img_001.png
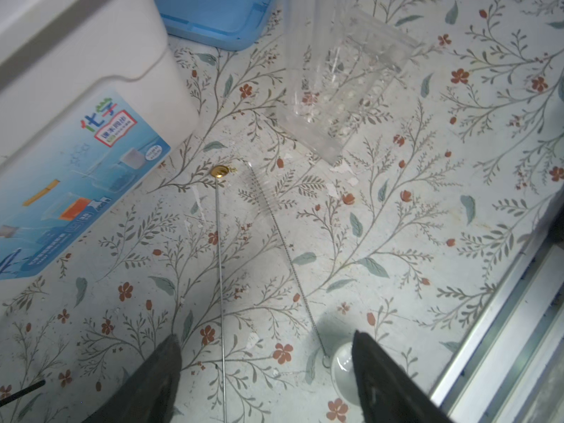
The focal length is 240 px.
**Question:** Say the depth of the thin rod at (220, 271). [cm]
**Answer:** approximately 23 cm

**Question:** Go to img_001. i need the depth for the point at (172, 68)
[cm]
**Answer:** approximately 18 cm

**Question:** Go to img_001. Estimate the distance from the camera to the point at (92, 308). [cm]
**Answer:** approximately 23 cm

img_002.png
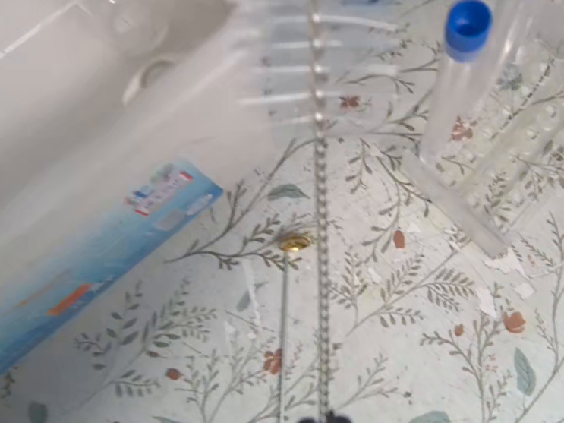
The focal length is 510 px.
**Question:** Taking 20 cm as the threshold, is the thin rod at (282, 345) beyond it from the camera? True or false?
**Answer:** true

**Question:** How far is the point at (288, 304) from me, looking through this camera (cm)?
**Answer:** approximately 32 cm

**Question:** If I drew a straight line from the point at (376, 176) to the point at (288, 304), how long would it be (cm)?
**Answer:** approximately 9 cm

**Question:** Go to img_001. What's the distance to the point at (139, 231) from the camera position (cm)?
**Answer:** approximately 25 cm

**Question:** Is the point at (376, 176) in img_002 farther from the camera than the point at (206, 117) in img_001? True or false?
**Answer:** true

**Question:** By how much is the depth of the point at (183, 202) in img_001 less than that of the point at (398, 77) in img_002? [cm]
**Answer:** 9 cm

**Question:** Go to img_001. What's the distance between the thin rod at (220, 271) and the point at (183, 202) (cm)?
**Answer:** approximately 8 cm

